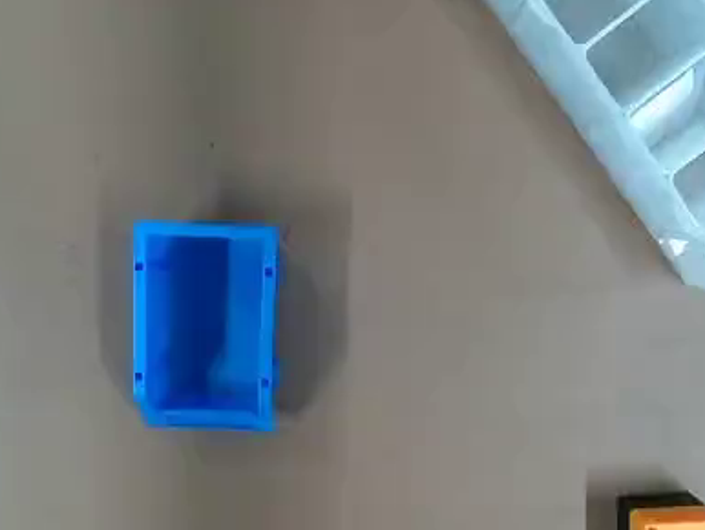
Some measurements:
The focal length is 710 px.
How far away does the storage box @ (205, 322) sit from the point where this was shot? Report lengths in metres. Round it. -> ~0.63 metres.
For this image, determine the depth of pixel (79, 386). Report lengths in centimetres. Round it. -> ~64 centimetres.
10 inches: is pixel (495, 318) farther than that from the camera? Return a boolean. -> True
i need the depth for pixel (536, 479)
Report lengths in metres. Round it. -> ~0.64 metres.
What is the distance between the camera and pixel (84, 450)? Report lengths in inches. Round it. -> ~25 inches.
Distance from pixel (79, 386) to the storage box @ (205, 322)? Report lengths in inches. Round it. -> ~5 inches.
